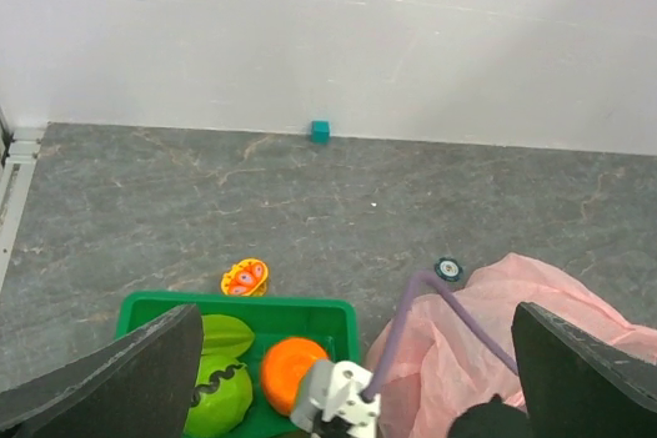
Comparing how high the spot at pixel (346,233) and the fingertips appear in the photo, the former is higher.
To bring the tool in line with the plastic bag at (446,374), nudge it right.
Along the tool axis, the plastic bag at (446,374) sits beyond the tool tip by 0.15 m.
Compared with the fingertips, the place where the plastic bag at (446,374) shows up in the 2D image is lower.
